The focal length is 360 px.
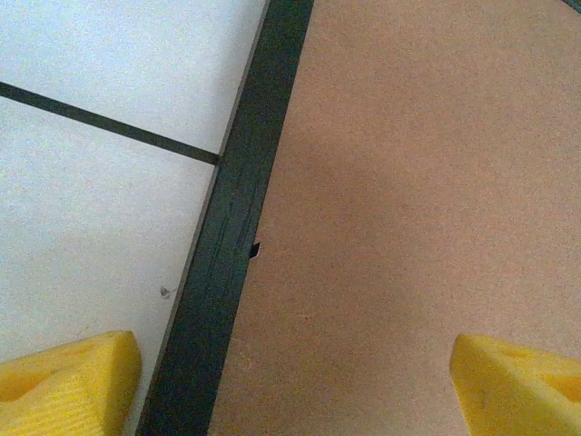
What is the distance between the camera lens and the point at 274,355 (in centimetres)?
10.5

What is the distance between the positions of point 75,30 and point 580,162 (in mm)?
242

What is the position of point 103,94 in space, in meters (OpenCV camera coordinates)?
(-0.055, -0.037, 0.106)

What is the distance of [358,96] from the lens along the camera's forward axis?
0.470ft

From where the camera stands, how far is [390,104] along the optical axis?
0.150 m

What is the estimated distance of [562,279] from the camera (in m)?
0.168

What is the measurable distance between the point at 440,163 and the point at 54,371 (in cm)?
14.9

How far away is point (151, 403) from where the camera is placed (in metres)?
0.087

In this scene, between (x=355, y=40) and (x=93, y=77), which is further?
(x=355, y=40)

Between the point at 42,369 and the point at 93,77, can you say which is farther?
the point at 93,77

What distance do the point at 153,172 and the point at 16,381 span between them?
6.1cm

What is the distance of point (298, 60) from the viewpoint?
12.5 centimetres

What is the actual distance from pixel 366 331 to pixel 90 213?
9.2 cm

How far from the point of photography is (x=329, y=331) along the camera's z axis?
0.114m

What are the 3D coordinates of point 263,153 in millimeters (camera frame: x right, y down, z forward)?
(-8, -20, 110)

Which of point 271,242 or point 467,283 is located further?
point 467,283

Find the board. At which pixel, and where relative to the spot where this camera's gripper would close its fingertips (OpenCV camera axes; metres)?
(418, 182), offset (0.051, -0.050, 0.053)

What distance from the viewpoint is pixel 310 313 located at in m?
0.112
